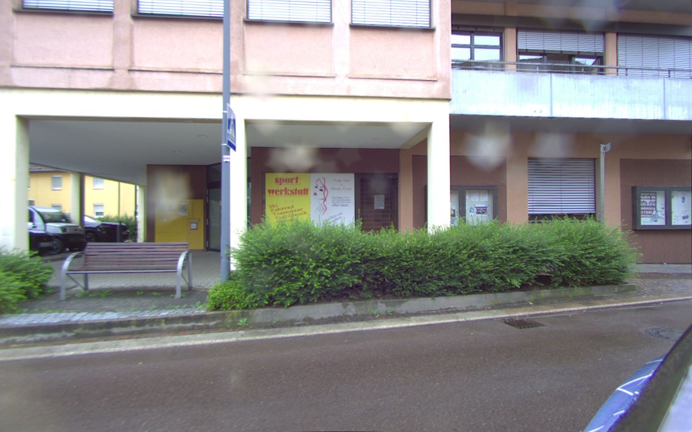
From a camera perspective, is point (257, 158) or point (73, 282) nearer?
point (73, 282)

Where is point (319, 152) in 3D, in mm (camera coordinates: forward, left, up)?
(9530, 593, 1521)

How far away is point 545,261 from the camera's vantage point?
6.35 metres

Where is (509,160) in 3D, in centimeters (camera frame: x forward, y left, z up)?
(998, -470, 139)

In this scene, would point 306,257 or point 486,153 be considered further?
point 486,153

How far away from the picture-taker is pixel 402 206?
9728mm

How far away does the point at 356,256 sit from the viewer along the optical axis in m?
5.37

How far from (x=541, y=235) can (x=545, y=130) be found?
5.08 metres

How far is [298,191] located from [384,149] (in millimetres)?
2535

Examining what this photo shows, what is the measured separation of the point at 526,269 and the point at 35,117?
924cm

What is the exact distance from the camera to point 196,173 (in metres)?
12.4

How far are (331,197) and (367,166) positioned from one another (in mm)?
1258

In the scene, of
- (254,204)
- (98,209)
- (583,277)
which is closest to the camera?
(583,277)

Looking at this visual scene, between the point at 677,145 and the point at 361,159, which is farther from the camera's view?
the point at 677,145

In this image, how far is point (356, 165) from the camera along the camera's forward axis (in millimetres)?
9606

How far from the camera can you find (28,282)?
18.4ft

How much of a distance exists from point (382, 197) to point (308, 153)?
2652mm

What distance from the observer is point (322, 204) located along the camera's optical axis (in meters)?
9.60

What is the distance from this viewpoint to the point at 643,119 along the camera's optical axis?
9093 mm

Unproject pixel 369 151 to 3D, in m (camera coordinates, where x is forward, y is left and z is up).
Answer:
(9.66, -0.75, 1.56)

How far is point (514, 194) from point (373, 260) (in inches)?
250

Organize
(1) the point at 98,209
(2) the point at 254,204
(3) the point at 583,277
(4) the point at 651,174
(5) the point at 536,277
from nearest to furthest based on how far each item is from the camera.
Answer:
(3) the point at 583,277 < (5) the point at 536,277 < (2) the point at 254,204 < (4) the point at 651,174 < (1) the point at 98,209

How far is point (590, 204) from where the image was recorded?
10.3m
